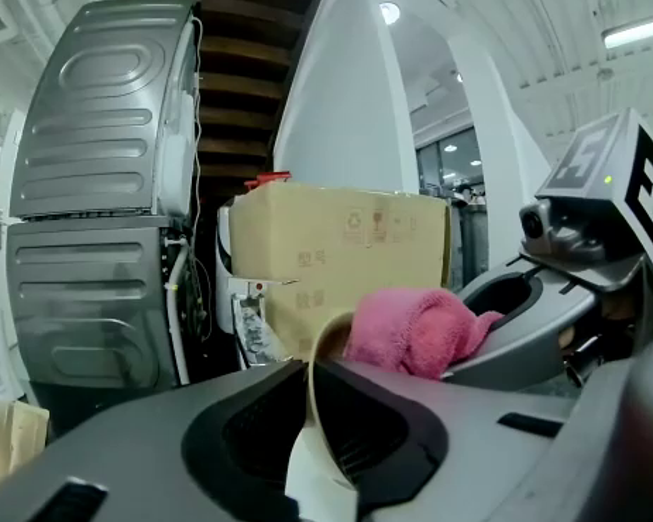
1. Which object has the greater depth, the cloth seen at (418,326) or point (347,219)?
point (347,219)
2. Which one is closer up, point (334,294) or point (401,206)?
point (334,294)
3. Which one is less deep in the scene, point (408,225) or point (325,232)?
point (325,232)
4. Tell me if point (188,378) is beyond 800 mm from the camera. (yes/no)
no
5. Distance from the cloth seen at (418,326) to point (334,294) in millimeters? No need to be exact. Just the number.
320
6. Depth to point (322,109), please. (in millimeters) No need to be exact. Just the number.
1203
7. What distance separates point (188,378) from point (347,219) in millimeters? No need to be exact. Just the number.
606
